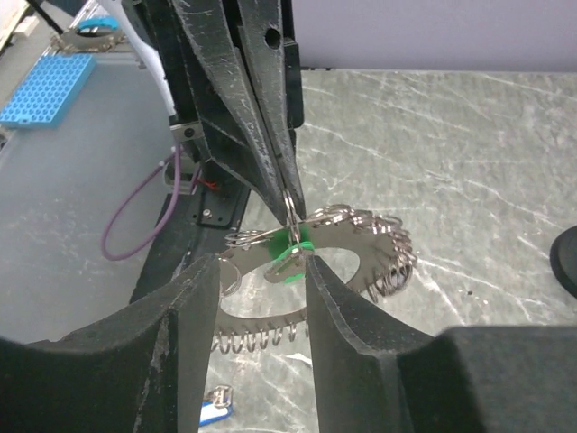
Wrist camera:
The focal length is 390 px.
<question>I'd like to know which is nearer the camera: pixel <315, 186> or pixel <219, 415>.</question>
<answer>pixel <219, 415></answer>
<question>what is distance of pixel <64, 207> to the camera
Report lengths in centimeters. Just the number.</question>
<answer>61.9</answer>
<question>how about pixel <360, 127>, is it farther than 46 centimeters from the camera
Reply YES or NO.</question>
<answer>YES</answer>
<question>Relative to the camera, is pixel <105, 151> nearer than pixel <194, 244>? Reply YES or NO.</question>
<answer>NO</answer>
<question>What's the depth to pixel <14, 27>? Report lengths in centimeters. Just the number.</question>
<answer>235.8</answer>
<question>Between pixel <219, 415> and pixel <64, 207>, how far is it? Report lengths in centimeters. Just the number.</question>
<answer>41.6</answer>
